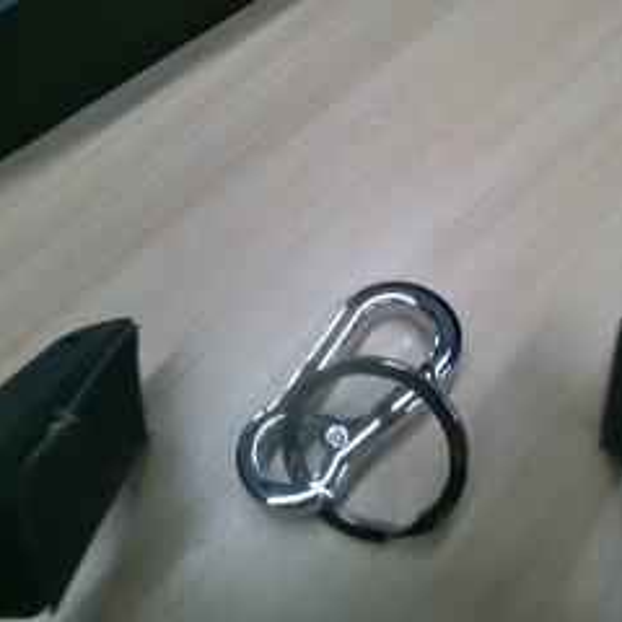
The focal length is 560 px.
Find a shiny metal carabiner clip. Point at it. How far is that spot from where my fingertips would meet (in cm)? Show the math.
Where the fingertips would meet: pixel (367, 348), depth ≈ 11.4 cm
Shiny metal carabiner clip: pixel (351, 439), depth ≈ 10.0 cm
Ahead = object depth - fingertip depth = 10.0 - 11.4 = -1.4 cm
Right of the fingertips ≈ -0.4 cm
Down from the fingertips ≈ 1.5 cm
Straight-line distance = √(ahead² + right² + down²) = √((-1.4)² + (-0.4)² + 1.5²) = 2.1 cm
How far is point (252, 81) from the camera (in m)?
0.14
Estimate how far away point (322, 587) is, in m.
0.09
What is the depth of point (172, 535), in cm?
9.4
